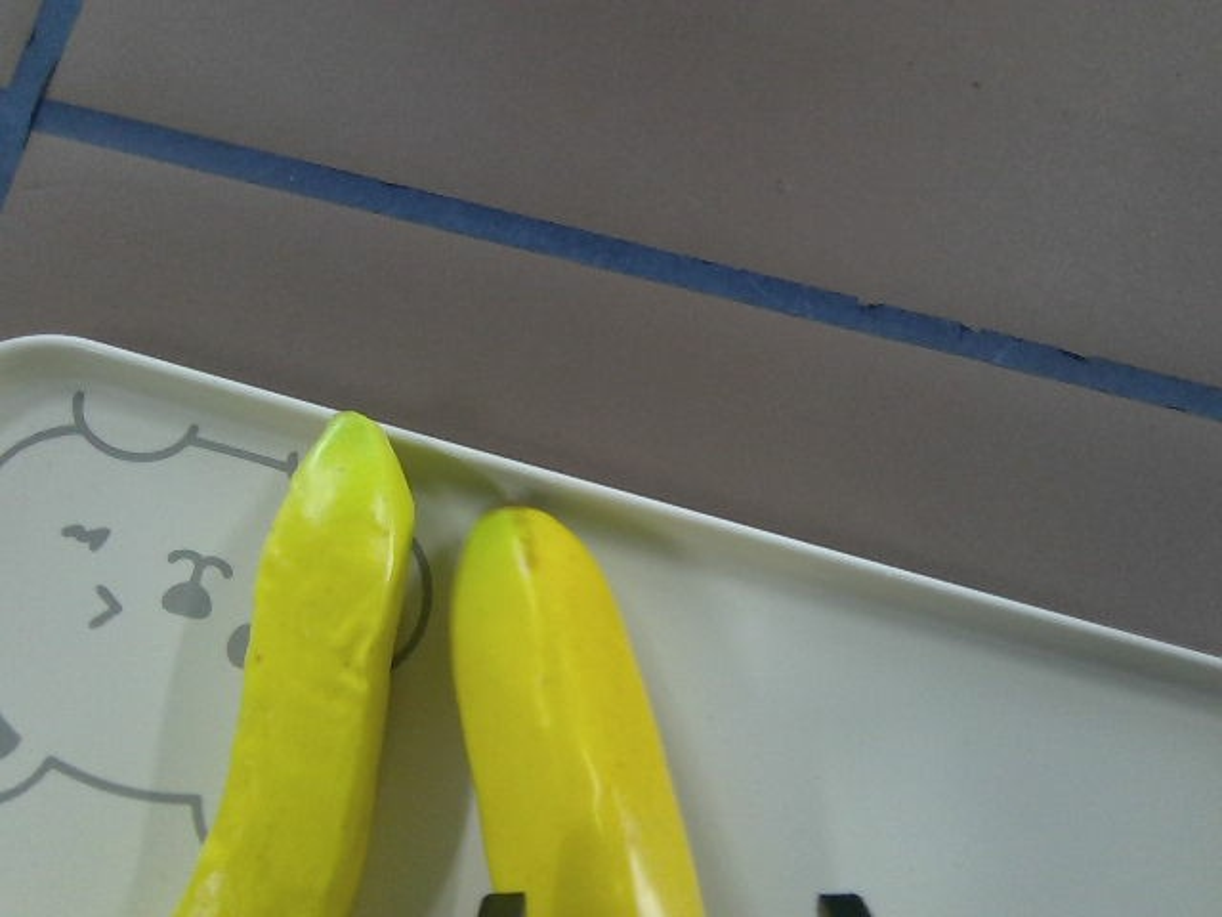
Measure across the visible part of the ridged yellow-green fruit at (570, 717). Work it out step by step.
Physical span ≈ 4.0 cm
Edge pixels: (467, 738), (647, 702)
Span in the image = √((647 - 467)² + (738 - 702)²) = 184 px
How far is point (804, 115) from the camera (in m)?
0.260
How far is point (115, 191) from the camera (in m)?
0.236
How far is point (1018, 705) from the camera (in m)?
0.232
